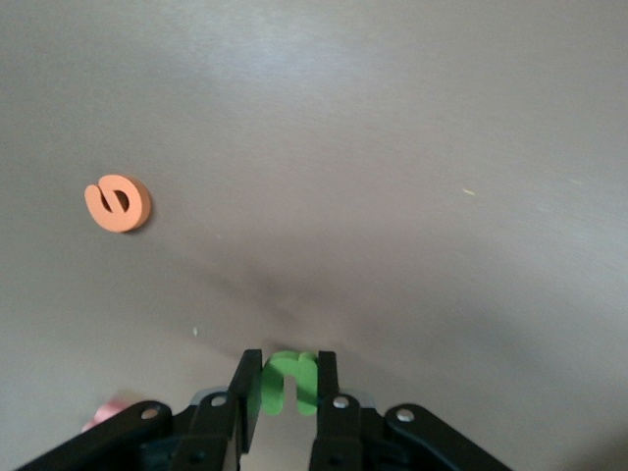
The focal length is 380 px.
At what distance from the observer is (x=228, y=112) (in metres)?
0.164

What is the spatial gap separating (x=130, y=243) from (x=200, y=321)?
50 millimetres

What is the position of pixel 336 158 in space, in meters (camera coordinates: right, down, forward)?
(0.008, -0.034, 0.164)

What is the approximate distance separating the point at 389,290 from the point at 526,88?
0.102 m

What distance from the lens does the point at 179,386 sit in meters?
0.191

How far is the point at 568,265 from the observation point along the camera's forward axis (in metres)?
0.165

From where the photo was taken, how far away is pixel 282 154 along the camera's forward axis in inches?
6.51

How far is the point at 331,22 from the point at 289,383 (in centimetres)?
16.4

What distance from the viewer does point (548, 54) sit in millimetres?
150

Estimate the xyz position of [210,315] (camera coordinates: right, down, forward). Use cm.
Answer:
(-5.1, 3.8, 18.2)

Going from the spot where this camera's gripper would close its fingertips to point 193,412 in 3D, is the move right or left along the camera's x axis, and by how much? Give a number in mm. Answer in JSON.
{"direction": "left", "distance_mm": 28}

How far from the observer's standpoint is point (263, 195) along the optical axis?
169 millimetres

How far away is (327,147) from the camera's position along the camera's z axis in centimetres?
16.3

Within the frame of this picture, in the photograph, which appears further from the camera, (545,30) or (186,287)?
(186,287)

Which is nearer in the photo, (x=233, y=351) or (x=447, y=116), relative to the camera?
(x=447, y=116)

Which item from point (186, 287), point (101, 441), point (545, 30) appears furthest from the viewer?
point (186, 287)

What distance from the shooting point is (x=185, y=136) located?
6.58 inches

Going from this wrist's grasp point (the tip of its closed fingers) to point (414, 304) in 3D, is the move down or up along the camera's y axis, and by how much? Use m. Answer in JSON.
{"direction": "up", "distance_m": 0.029}

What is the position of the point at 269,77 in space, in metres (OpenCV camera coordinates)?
(-0.020, -0.068, 0.160)

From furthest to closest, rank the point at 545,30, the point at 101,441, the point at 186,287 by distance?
1. the point at 186,287
2. the point at 545,30
3. the point at 101,441

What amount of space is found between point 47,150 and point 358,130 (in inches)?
5.60

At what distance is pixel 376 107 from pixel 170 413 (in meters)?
0.136

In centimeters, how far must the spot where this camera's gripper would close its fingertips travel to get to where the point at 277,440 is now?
5.4

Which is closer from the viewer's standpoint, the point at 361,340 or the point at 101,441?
the point at 101,441

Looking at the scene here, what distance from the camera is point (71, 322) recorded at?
189 millimetres

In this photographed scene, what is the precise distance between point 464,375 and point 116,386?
0.573ft

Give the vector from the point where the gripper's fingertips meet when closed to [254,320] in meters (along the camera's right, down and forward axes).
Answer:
(-0.019, -0.020, 0.017)
